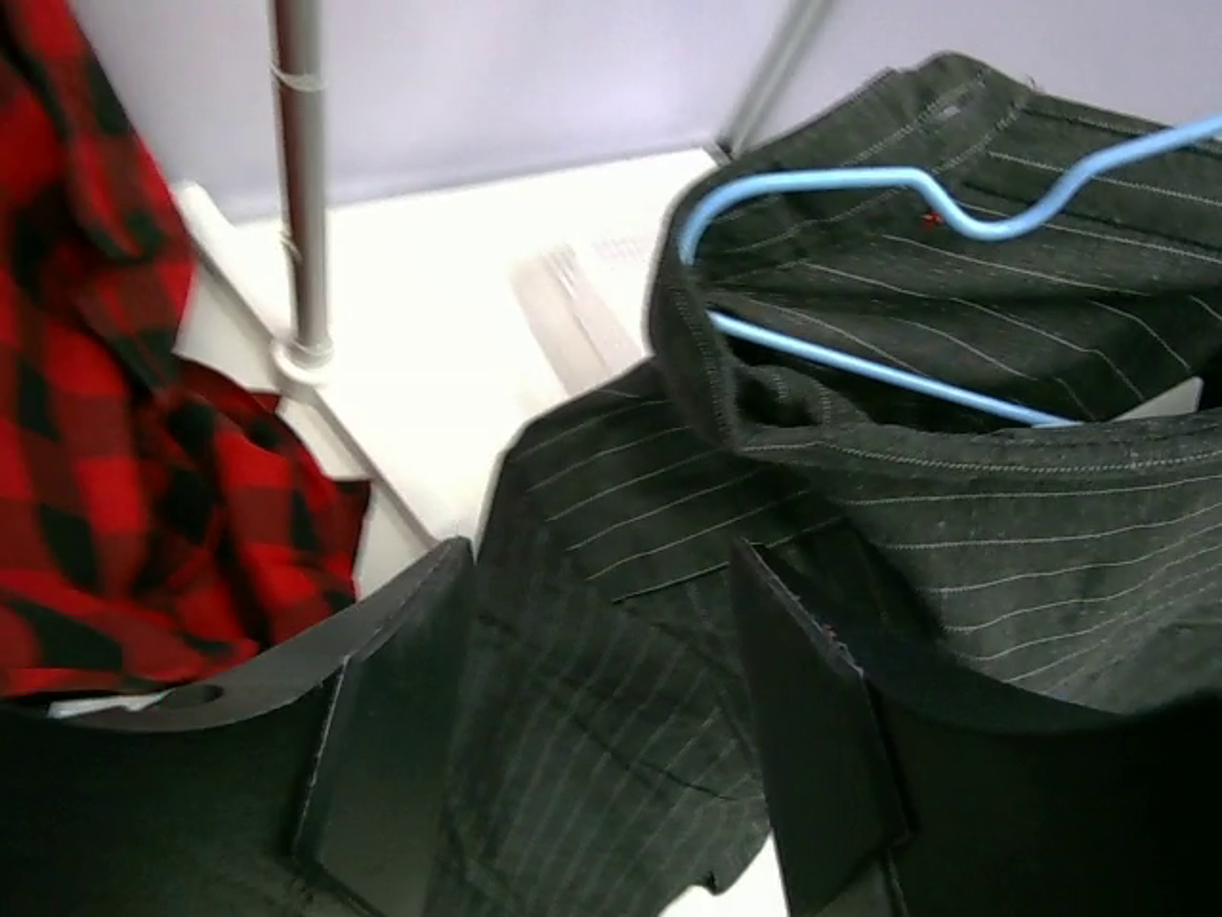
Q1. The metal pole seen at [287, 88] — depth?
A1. 35.1 cm or so.

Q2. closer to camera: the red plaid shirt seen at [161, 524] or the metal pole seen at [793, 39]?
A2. I'd say the red plaid shirt.

